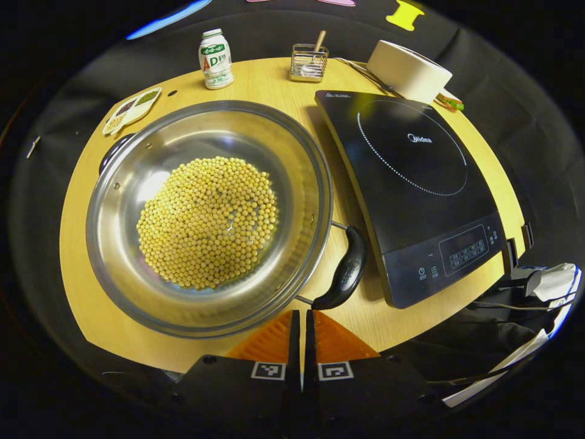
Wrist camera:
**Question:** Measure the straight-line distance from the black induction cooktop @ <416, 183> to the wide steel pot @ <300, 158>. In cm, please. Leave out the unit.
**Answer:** 13.9

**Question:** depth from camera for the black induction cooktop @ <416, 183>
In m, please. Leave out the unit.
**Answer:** 0.193

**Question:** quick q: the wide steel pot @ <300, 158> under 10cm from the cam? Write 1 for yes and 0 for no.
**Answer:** 0

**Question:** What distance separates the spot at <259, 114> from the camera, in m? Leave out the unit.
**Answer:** 0.191

